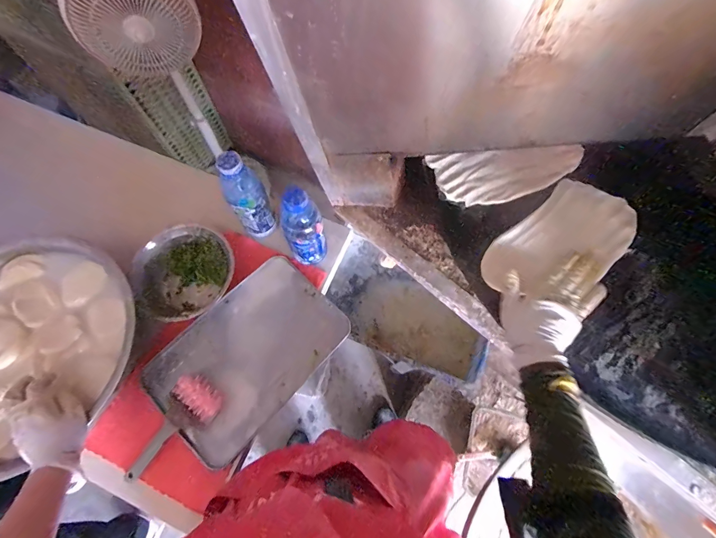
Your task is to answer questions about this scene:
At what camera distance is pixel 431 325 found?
91.7 centimetres

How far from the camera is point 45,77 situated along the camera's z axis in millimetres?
1098

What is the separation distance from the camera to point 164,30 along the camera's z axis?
2.500 feet

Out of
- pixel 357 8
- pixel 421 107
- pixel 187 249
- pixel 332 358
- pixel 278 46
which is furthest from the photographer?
pixel 332 358

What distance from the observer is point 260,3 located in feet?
0.874

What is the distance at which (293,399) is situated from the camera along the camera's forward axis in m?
1.297

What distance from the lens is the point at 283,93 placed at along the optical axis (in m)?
0.356

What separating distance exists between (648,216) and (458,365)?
0.539 metres

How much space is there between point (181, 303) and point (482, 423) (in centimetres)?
95.5

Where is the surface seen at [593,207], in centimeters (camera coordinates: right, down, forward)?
(36.1, -9.4, 52.9)

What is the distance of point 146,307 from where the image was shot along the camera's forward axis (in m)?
0.666

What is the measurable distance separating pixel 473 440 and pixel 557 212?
0.814m

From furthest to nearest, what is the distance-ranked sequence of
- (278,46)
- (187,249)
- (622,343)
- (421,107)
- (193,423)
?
(187,249) > (193,423) > (622,343) > (421,107) > (278,46)

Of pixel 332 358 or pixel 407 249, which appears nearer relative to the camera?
pixel 407 249

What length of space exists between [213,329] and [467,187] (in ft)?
1.738

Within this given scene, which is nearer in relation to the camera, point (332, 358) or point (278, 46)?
point (278, 46)

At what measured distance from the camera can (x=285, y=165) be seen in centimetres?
153.9

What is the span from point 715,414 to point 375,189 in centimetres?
54.6

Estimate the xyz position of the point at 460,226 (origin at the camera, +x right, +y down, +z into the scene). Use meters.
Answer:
(0.180, -0.073, 0.602)

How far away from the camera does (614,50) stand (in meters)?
0.316

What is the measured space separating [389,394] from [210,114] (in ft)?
4.366

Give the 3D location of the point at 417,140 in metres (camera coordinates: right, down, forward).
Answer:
(0.077, -0.167, 0.448)
